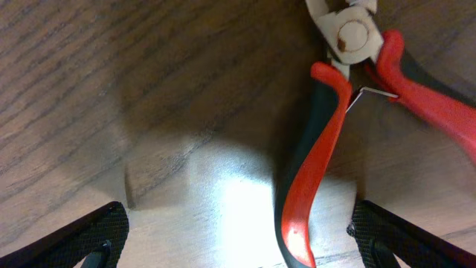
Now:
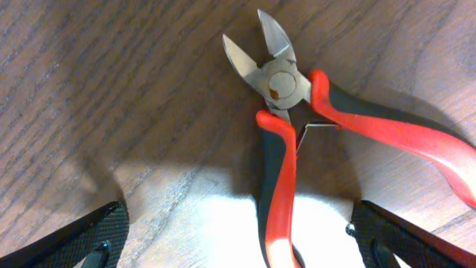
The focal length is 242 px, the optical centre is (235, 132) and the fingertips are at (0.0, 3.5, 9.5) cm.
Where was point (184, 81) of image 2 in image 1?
[244, 13]
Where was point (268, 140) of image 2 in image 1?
[318, 94]
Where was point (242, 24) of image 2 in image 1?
out of view
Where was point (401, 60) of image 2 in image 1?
[474, 47]
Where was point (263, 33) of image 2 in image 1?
out of view
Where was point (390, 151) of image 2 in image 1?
[435, 141]
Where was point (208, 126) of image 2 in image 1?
[255, 69]
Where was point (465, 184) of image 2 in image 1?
out of view
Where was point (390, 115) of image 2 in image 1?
[454, 95]
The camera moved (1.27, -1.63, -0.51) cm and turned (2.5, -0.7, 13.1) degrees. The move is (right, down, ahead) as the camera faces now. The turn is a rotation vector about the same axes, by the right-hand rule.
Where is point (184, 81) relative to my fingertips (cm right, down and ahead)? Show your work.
In image 1: (244, 13)
Lens distortion: small
Without the rotation = (244, 13) rotated by (-2.5, 0.7, -13.1) degrees = (221, 26)
Parallax in y = 26 - 81 = -55 px
Pixels from centre = 26 - 132 = -106 px
Depth = (focal length * move down - pixels from centre * move ahead) / parallax = (242 * (-1.63) - (-106) * (-0.51)) / (-55) = (-394.46 - 54.06) / (-55) = -448.52 / (-55) = 8.2 cm
Right of the camera = (x - centre x) * depth / focal length = (184 - 235) * 8.2 / 242 = -1.7 cm
Down from the camera = (y - centre y) * depth / focal length = (81 - 132) * 8.2 / 242 = -1.7 cm
Offset = (right, down, depth) - fingertips = (-1.7, -1.7, 8.2) - (0.0, 3.5, 9.5) = (-1.7, -5.2, -1.3) cm
If I closed now, would that point be between the fingertips? no
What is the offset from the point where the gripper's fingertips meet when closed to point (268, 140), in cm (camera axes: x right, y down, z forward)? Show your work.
In image 1: (318, 94)
Lens distortion: small
Without the rotation = (318, 94) rotated by (-2.5, 0.7, -13.1) degrees = (311, 86)
Parallax in y = 86 - 140 = -54 px
Pixels from centre = 86 - 132 = -46 px
Depth = (focal length * move down - pixels from centre * move ahead) / parallax = (242 * (-1.63) - (-46) * (-0.51)) / (-54) = (-394.46 - 23.46) / (-54) = -417.92 / (-54) = 7.7 cm
Right of the camera = (x - centre x) * depth / focal length = (268 - 235) * 7.7 / 242 = 1.1 cm
Down from the camera = (y - centre y) * depth / focal length = (140 - 132) * 7.7 / 242 = 0.3 cm
Offset = (right, down, depth) - fingertips = (1.1, 0.3, 7.7) - (0.0, 3.5, 9.5) = (1.1, -3.2, -1.8) cm
If I closed now, would that point be between the fingertips? no
